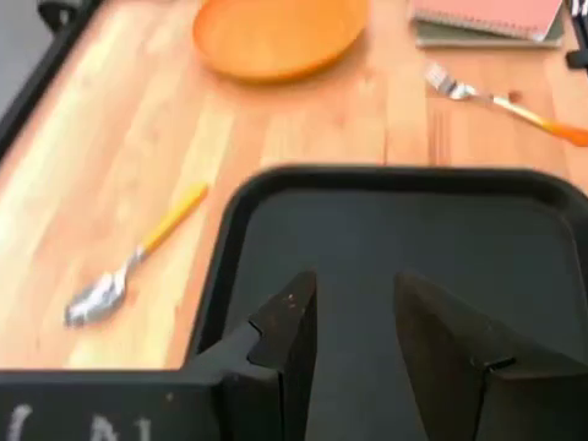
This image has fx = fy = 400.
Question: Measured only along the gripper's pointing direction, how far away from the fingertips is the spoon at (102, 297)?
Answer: 23.2 centimeters

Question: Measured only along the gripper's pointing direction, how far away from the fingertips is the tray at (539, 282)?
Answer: 21.2 centimeters

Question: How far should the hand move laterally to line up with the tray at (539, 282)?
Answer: right by 18.1 centimeters

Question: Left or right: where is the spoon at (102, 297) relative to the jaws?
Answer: left

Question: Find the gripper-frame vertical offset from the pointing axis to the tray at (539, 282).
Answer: down by 11.1 centimeters

